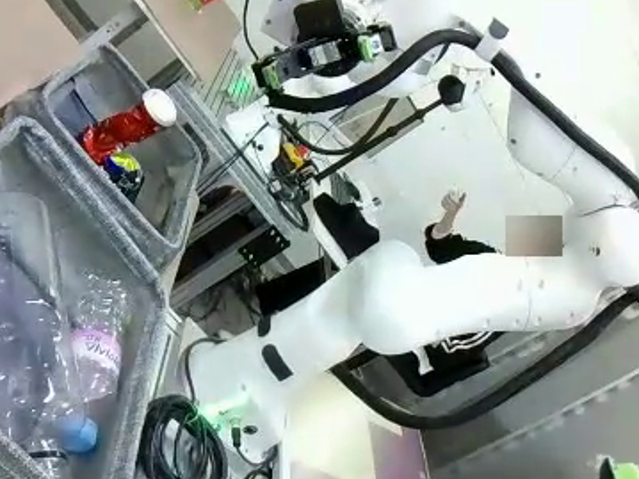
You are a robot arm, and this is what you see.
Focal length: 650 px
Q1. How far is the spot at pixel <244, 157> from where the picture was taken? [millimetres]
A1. Roughly 1831 millimeters

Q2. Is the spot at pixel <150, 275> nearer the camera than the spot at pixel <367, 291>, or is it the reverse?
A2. The spot at pixel <150, 275>

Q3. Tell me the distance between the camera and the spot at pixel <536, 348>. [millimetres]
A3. Roughly 3328 millimeters

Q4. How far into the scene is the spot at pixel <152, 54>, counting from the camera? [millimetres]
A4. Roughly 1665 millimeters

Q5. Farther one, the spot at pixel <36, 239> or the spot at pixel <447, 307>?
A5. The spot at pixel <447, 307>

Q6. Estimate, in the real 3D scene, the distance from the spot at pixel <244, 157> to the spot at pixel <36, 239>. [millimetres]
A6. Roughly 1298 millimeters

